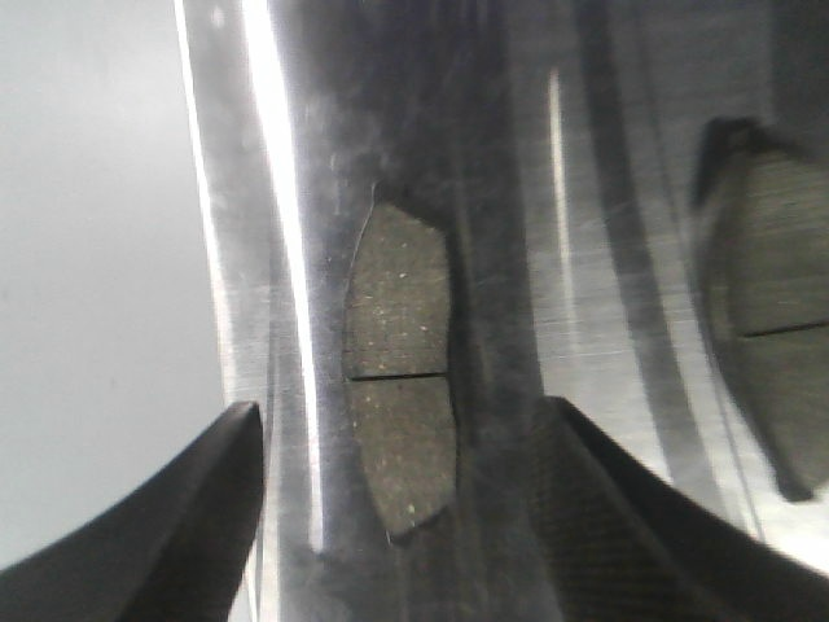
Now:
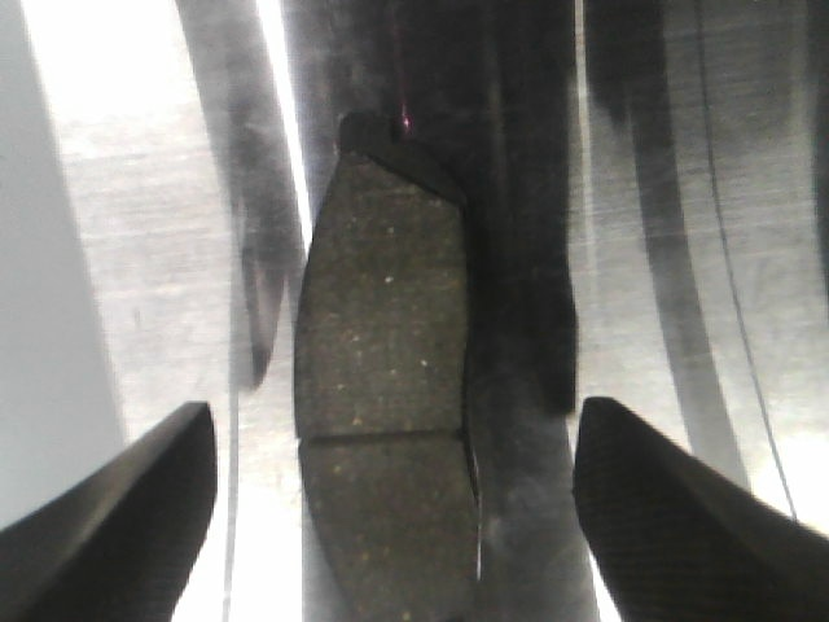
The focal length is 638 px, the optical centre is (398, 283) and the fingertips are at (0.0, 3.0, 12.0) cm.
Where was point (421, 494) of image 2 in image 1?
[421, 417]
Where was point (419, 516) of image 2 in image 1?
[420, 432]
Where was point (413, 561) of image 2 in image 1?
[416, 466]
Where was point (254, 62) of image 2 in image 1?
[324, 154]
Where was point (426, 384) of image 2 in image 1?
[424, 342]
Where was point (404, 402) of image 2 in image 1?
[411, 354]
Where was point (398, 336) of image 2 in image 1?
[407, 311]
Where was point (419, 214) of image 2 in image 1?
[420, 236]
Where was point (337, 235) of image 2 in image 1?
[372, 248]
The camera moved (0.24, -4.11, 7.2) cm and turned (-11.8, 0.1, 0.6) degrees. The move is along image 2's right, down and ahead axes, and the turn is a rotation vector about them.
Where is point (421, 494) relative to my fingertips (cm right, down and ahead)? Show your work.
Match in image 1: (421, 417)
Lens distortion: small
Corrected for the turn = (421, 417) rotated by (11.8, -0.1, -0.6) degrees = (420, 283)
Shift in y = 283 - 494 = -211 px
Pixels from centre = 283 - 283 = 0 px
Depth = (focal length × move down - pixels from centre × move ahead) / shift = (638 × (-4.11) - 0 × 7.2) / (-211) = (-2622.18 - 0) / (-211) = -2622.18 / (-211) = 12.4 cm
Right of the camera = (x - centre x) × depth / focal length = (421 - 398) × 12.4 / 638 = 0.4 cm
Down from the camera = (y - centre y) × depth / focal length = (494 - 283) × 12.4 / 638 = 4.1 cm
Offset = (right, down, depth) - fingertips = (0.4, 4.1, 12.4) - (0.0, 3.0, 12.0) = (0.4, 1.1, 0.4) cm
Between the fingers? maybe
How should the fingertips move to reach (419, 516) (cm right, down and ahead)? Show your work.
Match in image 1: (420, 432)
Lens distortion: small
Corrected for the turn = (420, 432) rotated by (11.8, -0.1, -0.6) degrees = (419, 298)
Shift in y = 298 - 516 = -218 px
Pixels from centre = 298 - 283 = 15 px
Depth = (focal length × move down - pixels from centre × move ahead) / shift = (638 × (-4.11) - 15 × 7.2) / (-218) = (-2622.18 - 108) / (-218) = -2730.18 / (-218) = 12.5 cm
Right of the camera = (x - centre x) × depth / focal length = (419 - 398) × 12.5 / 638 = 0.4 cm
Down from the camera = (y - centre y) × depth / focal length = (516 - 283) × 12.5 / 638 = 4.6 cm
Offset = (right, down, depth) - fingertips = (0.4, 4.6, 12.5) - (0.0, 3.0, 12.0) = (0.4, 1.6, 0.5) cm
Between the fingers? maybe
